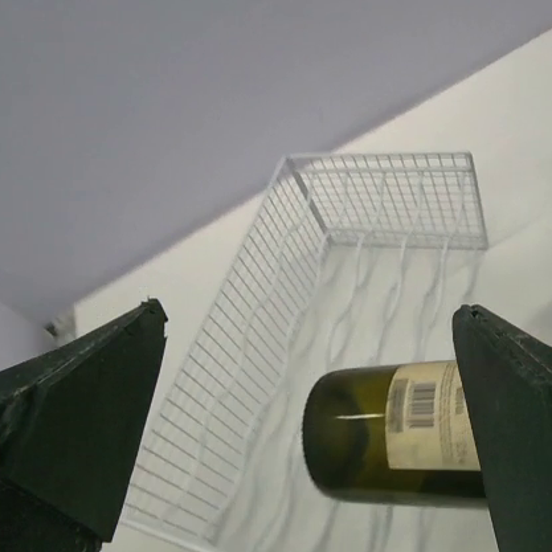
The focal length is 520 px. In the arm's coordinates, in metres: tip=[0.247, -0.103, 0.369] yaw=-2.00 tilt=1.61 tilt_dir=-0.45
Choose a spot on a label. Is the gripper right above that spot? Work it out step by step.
Label: pixel (428, 422)
Going straight down, the gripper lands at: (419, 480)
Error right in the picture ~ 0.010 m
Error up in the picture ~ 0.022 m
Picture right, in the arm's axes = (cos(yaw), sin(yaw)) = (cos(-2.00), sin(-2.00)) = (-0.416, -0.909)
Picture up, in the arm's axes = (-sin(yaw), cos(yaw)) = (0.909, -0.416)
Move = error right * picture right + error up * picture up = 0.010 * (-0.416, -0.909) + 0.022 * (0.909, -0.416) = (0.016, -0.018) m
Target = tip + move = (0.247, -0.103) + (0.016, -0.018) = (0.263, -0.121) m
Length of the move = sqrt(0.016**2 + (-0.018)**2) = 0.024 m
Lined up (within 0.02 m)? 0.024 >= 0.02, so no
